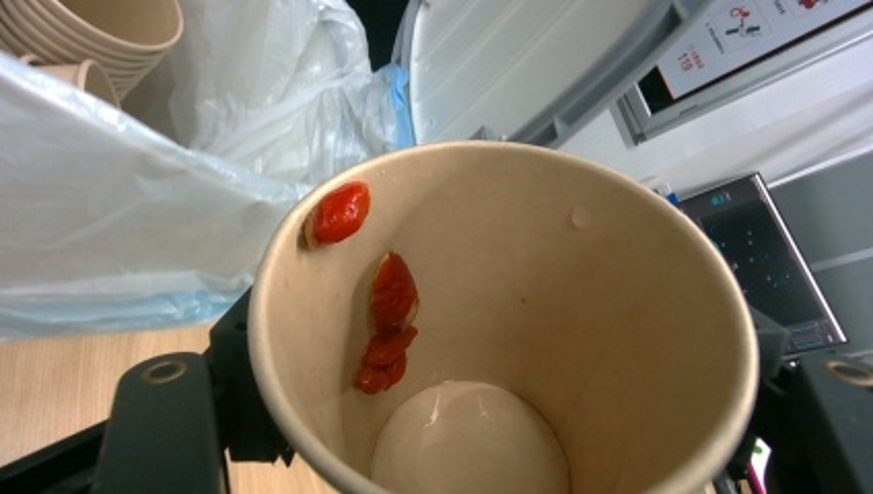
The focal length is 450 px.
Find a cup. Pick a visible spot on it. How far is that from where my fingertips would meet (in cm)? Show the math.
Where the fingertips would meet: pixel (470, 273), depth ≈ 11.2 cm
Cup: pixel (577, 309), depth ≈ 11.2 cm
Ahead = object depth − fingertip depth = 11.2 − 11.2 = 0.0 cm
Right of the fingertips ≈ 2.7 cm
Down from the fingertips ≈ 0.9 cm
Total distance = √(ahead² + right² + down²) = √(0.0² + 2.7² + 0.9²) = 2.8 cm
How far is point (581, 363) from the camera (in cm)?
11.5
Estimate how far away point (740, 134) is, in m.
1.20
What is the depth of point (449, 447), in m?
0.13
